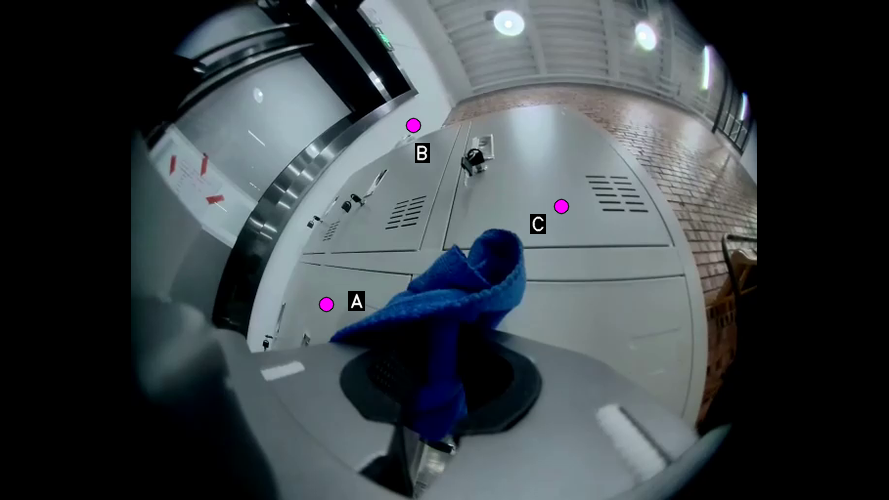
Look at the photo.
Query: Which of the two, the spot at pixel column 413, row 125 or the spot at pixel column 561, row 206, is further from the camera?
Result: The spot at pixel column 413, row 125.
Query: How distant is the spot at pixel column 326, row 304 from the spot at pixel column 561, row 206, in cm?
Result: 37.7 centimeters.
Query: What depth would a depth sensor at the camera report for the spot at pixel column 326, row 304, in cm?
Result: 21.3 centimeters.
